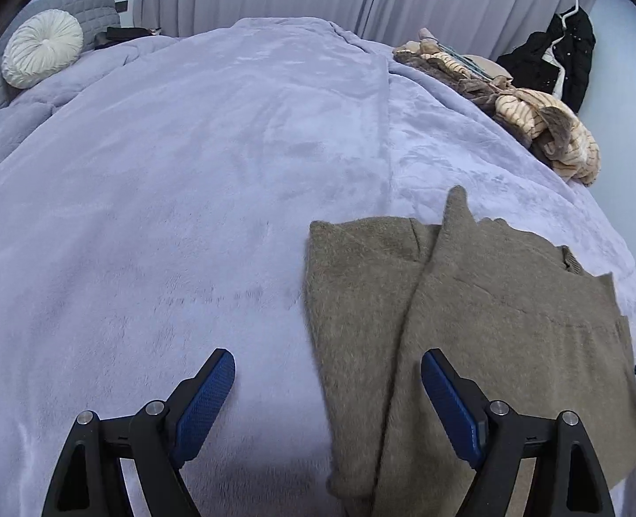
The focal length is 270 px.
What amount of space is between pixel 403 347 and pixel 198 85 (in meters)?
0.37

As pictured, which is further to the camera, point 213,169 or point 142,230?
point 213,169

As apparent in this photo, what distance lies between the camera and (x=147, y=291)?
5.38 inches

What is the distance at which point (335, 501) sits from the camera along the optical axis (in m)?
0.09

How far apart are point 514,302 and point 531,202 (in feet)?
0.63

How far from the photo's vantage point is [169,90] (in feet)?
0.86

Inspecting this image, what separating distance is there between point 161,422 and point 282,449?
0.209 feet

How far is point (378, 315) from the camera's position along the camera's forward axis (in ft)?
0.48

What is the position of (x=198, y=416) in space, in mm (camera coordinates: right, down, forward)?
(-41, 52, 74)

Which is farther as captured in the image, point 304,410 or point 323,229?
point 323,229

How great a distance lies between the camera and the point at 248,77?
31.4cm

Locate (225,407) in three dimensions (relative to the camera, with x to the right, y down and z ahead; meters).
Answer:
(-0.046, 0.071, 0.112)

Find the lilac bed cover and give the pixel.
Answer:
[171,197]

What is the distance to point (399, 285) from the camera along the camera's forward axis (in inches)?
6.44

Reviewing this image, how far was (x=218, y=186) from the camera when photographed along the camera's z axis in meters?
0.19

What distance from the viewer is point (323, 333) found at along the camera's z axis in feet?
0.44

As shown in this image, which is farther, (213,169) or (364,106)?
(364,106)

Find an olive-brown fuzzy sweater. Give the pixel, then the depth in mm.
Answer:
(480, 312), 160 mm

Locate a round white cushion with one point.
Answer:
[43, 49]

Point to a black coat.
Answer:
[564, 56]

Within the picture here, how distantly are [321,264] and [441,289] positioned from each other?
0.08 metres
